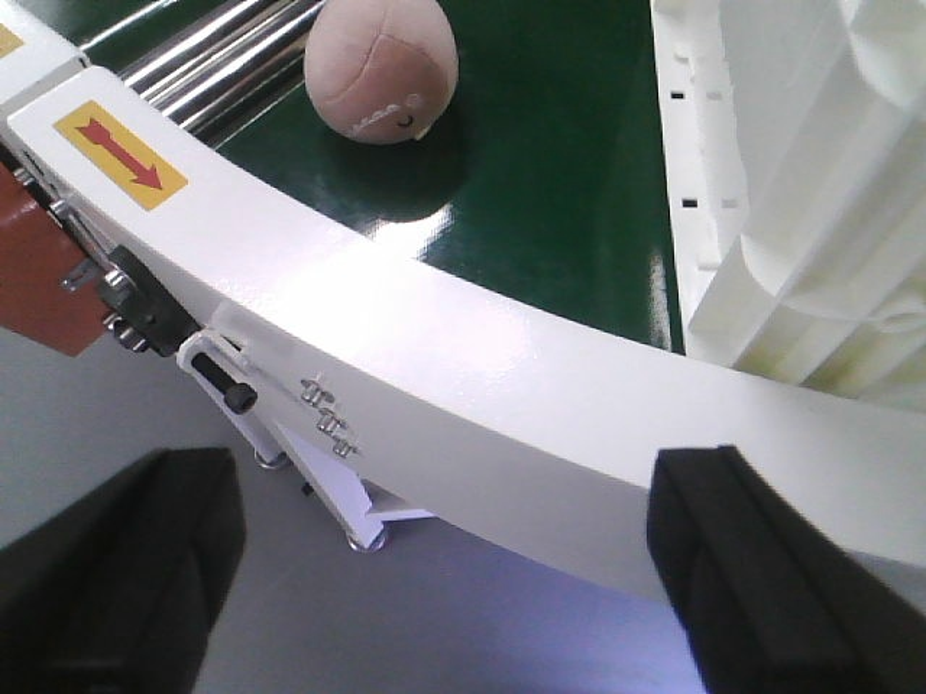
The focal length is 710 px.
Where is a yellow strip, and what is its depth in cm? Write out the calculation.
Location: (91, 129)
Opposite edges: (104, 172), (135, 136)
Size in the image = √((135 − 104)² + (172 − 136)²) = 48 px
Actual size ≈ 2.6 cm
Distance = focal length × actual size / size in the image = 710 × 2.6 / 48 = 38.5 cm
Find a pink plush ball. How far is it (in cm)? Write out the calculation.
Location: (381, 57)
Opposite edges: (306, 72), (457, 72)
Size in the image = 457 − 306 = 151 px
Actual size ≈ 8.1 cm
Distance = focal length × actual size / size in the image = 710 × 8.1 / 151 = 38.1 cm
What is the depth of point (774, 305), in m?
0.259
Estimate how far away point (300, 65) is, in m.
0.474
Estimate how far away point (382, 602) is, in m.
1.106
